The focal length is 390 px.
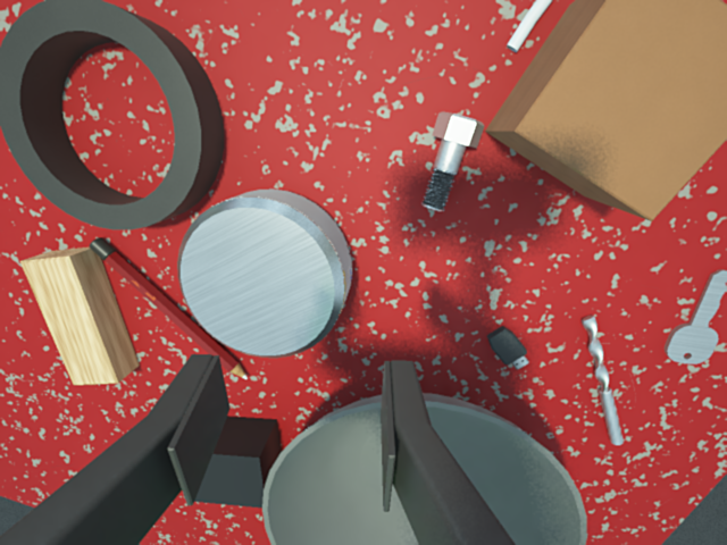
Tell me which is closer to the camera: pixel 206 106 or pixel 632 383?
pixel 206 106

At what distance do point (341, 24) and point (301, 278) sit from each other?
118mm

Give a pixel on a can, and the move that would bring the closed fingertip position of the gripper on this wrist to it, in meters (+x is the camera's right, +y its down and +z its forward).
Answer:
(265,273), offset (-0.032, -0.028, 0.088)

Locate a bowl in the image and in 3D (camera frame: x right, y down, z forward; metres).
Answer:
(349, 479), at (-0.010, 0.140, 0.264)

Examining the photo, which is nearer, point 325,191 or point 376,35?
point 376,35

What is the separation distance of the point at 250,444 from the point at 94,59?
22.6 centimetres

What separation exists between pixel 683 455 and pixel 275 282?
26.1cm

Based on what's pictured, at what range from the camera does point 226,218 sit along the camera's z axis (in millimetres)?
180

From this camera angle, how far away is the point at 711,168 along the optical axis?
0.181m

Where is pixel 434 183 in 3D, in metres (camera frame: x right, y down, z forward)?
(0.033, -0.042, 0.184)

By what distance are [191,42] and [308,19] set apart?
5.9 centimetres

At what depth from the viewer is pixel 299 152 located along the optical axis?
20.0 centimetres

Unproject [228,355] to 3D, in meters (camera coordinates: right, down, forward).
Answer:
(-0.083, 0.052, 0.242)

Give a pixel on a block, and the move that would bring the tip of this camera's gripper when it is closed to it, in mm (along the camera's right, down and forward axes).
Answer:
(624, 100), offset (99, -84, 27)

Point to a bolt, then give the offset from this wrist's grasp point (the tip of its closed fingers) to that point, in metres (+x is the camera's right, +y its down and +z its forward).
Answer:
(450, 154), offset (0.055, -0.082, 0.079)

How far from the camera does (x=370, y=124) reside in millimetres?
192

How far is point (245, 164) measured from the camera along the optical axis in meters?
0.205

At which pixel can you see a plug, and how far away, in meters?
(508, 348), 0.216 meters

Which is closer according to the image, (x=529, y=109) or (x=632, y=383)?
(x=529, y=109)

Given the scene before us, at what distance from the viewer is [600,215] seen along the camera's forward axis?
0.636ft

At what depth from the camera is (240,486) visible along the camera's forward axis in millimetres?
239

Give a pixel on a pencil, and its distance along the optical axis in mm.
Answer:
(165, 304), 232 mm

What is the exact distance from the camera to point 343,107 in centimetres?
19.1
